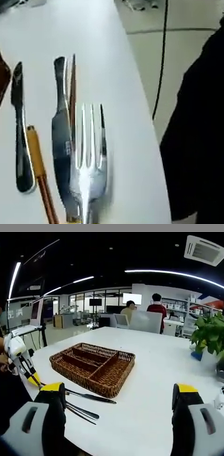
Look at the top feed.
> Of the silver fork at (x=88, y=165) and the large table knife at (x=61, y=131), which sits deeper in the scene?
the large table knife
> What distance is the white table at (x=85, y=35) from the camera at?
approx. 13 inches
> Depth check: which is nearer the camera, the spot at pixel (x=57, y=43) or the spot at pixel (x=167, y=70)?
the spot at pixel (x=57, y=43)
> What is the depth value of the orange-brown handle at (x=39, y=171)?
approx. 6 inches
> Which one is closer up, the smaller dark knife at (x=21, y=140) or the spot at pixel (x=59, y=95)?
the smaller dark knife at (x=21, y=140)
